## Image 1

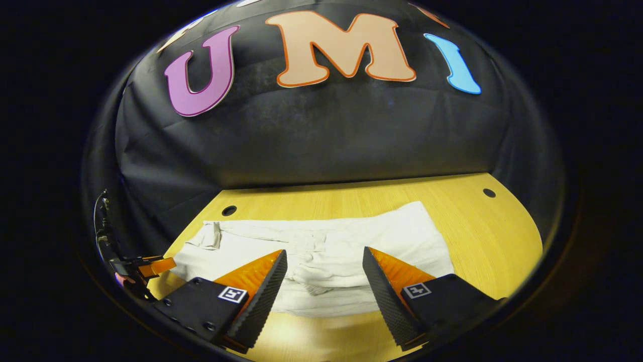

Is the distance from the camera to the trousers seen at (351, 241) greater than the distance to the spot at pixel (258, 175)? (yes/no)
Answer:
no
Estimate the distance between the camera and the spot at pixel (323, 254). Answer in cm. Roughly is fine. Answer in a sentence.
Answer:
Along the camera's viewing axis, the spot at pixel (323, 254) is 26 cm out.
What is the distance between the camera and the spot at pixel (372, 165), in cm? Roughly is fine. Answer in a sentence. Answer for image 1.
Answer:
From the lens, the spot at pixel (372, 165) is about 41 cm away.
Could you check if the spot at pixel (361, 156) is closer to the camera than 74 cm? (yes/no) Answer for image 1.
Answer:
yes
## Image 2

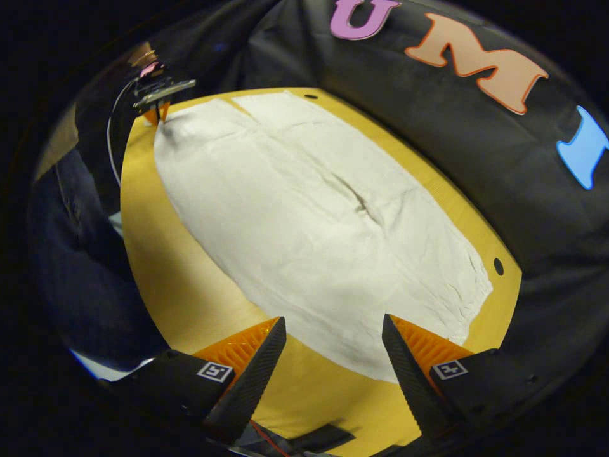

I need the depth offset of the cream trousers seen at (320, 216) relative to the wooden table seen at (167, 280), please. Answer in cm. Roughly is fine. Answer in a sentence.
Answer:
The cream trousers seen at (320, 216) are farther from the camera than the wooden table seen at (167, 280) by 9 cm.
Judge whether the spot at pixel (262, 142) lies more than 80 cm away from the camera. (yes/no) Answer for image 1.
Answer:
no
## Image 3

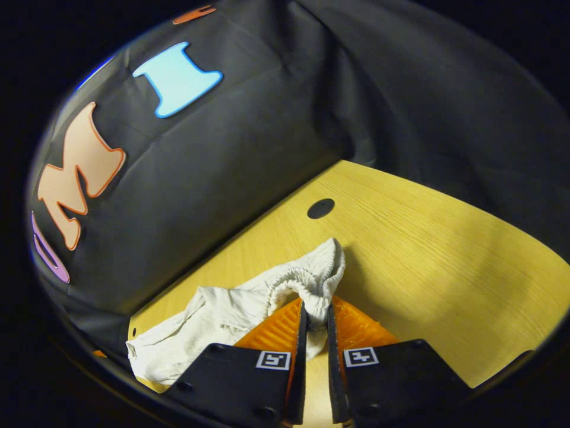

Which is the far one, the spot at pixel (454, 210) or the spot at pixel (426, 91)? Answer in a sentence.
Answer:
Checking the spot at pixel (454, 210) against the spot at pixel (426, 91), the farther from the camera turns out to be the spot at pixel (426, 91).
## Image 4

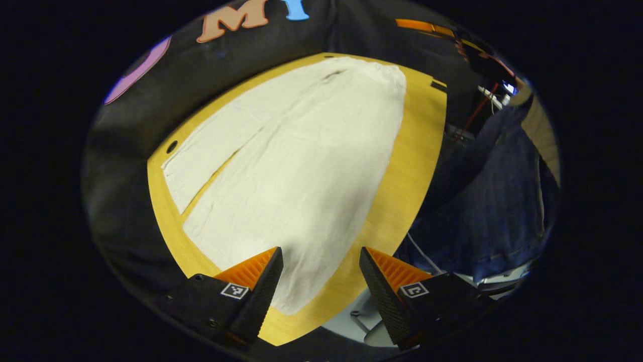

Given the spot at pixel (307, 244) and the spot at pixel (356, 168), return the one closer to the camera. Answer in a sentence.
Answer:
In the comparison between the spot at pixel (307, 244) and the spot at pixel (356, 168), the closer to the camera is the spot at pixel (307, 244).
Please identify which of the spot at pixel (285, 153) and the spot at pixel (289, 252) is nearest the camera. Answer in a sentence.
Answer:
Of the spot at pixel (285, 153) and the spot at pixel (289, 252), the lower depth value goes to the spot at pixel (289, 252).
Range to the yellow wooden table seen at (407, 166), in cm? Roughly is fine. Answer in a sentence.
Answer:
From the lens, the yellow wooden table seen at (407, 166) is about 20 cm away.
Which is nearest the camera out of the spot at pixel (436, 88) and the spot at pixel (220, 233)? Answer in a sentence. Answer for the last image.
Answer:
From the camera's viewpoint, the closer of the spot at pixel (436, 88) and the spot at pixel (220, 233) is the spot at pixel (220, 233).
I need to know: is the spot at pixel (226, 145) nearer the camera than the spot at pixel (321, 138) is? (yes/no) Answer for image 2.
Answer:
yes
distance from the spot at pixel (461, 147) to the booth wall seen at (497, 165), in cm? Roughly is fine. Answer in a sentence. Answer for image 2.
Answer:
The spot at pixel (461, 147) and the booth wall seen at (497, 165) are 11 cm apart.
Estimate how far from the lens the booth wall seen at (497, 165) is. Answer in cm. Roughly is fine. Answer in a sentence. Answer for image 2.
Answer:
Along the camera's viewing axis, the booth wall seen at (497, 165) is 31 cm out.
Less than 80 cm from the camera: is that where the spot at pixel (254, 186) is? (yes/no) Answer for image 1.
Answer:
yes
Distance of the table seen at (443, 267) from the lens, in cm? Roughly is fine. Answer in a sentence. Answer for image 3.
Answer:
Measured from the camera, the table seen at (443, 267) is 14 cm away.
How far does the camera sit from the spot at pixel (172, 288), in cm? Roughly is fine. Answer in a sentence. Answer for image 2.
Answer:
Relative to the camera, the spot at pixel (172, 288) sits at a depth of 20 cm.
